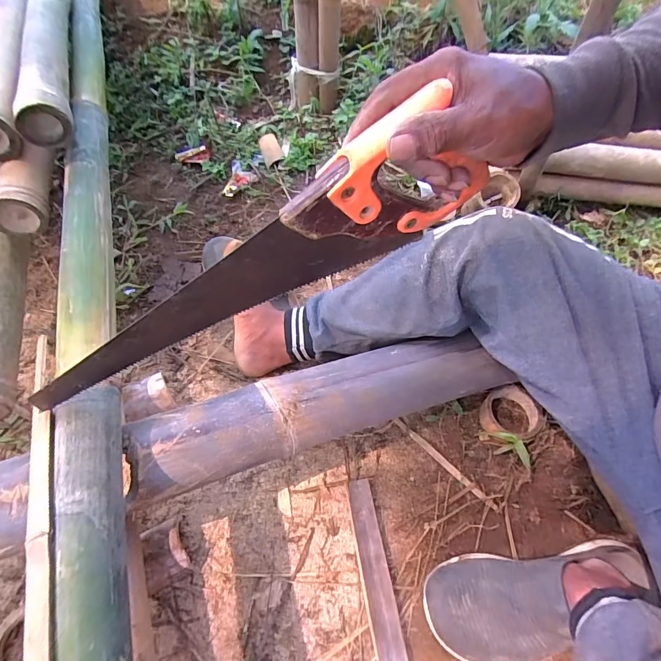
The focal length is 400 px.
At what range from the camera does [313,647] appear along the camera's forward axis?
0.464m

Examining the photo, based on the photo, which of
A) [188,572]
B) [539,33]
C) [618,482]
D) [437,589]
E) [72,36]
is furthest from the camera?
[539,33]

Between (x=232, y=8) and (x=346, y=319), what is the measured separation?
1169mm

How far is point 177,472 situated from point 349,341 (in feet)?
0.941

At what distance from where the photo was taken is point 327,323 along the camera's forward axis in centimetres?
58.5

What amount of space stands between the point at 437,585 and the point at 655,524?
0.767 feet

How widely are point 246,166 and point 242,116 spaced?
230mm

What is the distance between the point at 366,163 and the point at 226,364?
0.505 m

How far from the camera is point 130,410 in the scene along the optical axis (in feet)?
1.999

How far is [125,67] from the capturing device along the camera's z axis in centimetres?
117.5

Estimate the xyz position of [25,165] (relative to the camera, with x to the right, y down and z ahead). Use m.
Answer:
(-0.445, -0.241, 0.579)

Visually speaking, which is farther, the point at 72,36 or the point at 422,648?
the point at 72,36

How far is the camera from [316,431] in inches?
18.96

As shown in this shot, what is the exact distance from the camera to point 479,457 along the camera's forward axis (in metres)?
0.585

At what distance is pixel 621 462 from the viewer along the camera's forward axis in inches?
14.83

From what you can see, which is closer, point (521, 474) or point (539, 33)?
point (521, 474)

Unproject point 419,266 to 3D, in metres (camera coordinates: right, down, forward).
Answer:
(0.120, -0.086, 0.537)

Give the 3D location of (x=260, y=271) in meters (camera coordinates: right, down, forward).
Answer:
(-0.058, -0.050, 0.333)

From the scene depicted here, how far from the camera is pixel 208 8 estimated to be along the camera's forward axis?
1.205 meters

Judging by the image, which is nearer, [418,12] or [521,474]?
[521,474]

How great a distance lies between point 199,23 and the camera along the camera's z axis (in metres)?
1.208

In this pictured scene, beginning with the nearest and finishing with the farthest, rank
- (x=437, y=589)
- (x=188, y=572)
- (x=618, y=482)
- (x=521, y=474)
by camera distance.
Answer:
1. (x=618, y=482)
2. (x=437, y=589)
3. (x=188, y=572)
4. (x=521, y=474)

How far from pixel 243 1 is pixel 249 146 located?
50.2 cm
